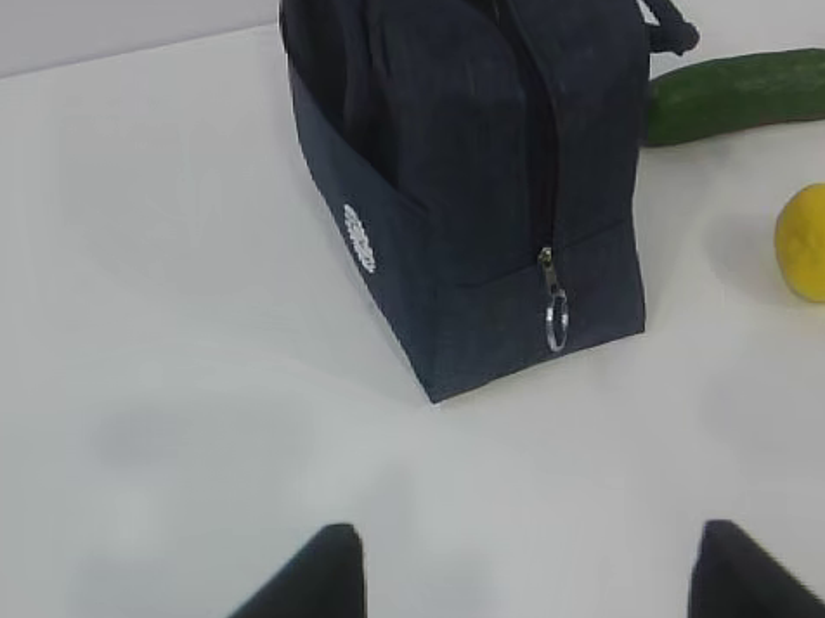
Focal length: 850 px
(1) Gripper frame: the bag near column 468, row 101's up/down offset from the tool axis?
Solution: 50 mm up
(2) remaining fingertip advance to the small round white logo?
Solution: Around 285 mm
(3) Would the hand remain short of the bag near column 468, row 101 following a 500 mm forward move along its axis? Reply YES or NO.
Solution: NO
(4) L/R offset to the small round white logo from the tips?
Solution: 74 mm left
